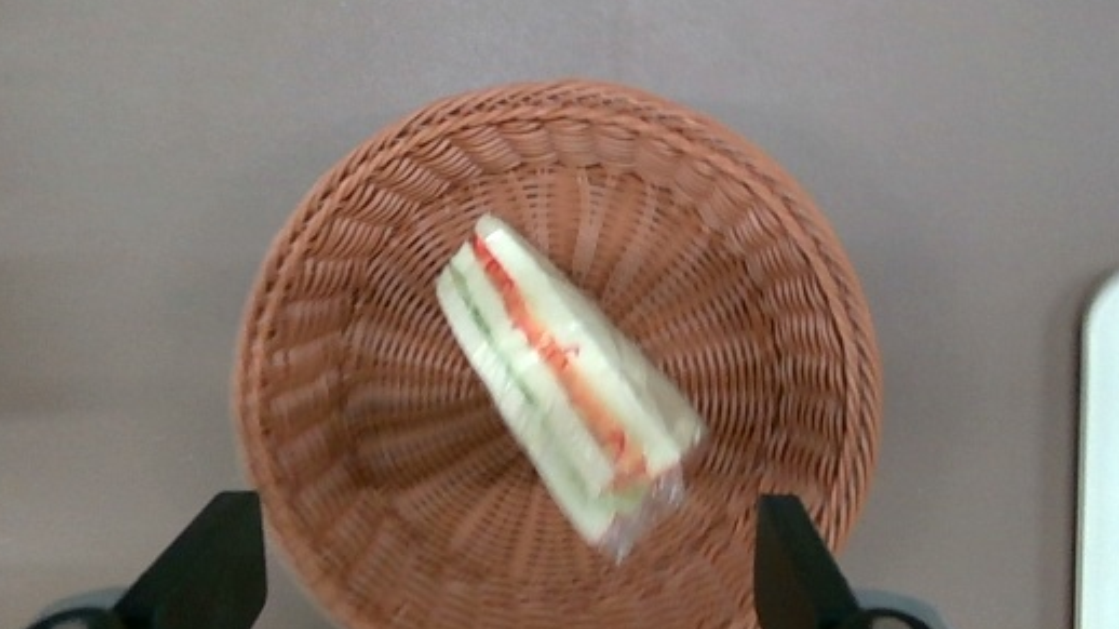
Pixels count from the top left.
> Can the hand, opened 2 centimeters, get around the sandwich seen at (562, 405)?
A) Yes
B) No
B) No
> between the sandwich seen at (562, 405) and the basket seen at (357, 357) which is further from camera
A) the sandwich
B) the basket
B) the basket
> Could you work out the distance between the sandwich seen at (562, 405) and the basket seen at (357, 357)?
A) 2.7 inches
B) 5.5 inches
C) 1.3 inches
B) 5.5 inches
